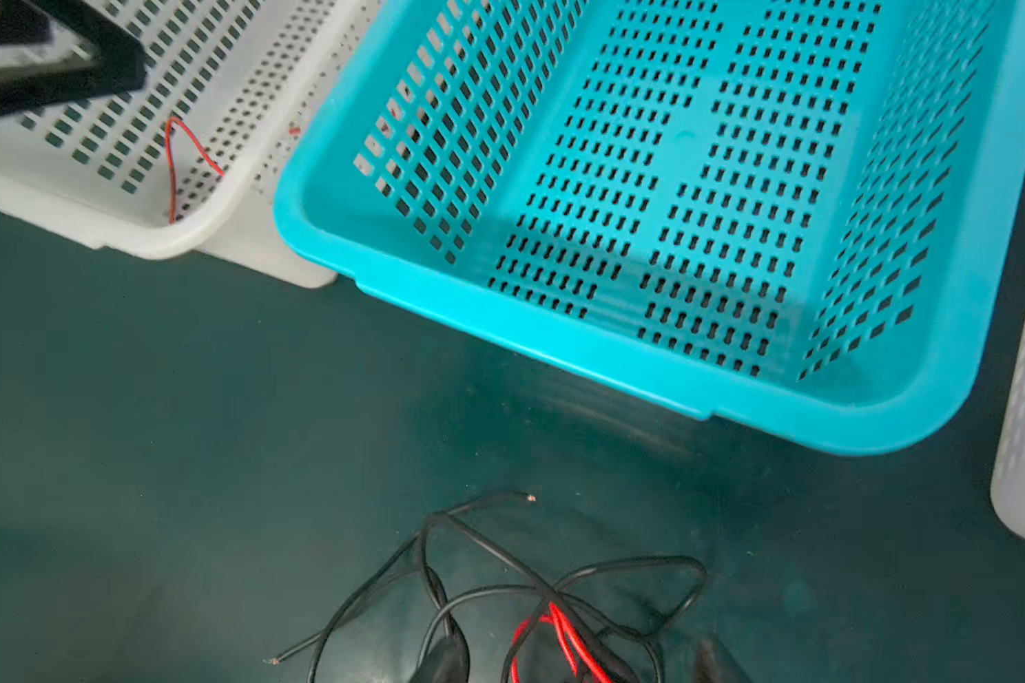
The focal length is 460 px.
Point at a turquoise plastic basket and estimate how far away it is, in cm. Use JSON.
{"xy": [693, 196], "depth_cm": 27.9}
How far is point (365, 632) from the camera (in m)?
0.242
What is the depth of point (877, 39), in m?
0.283
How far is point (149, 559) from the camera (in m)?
0.279
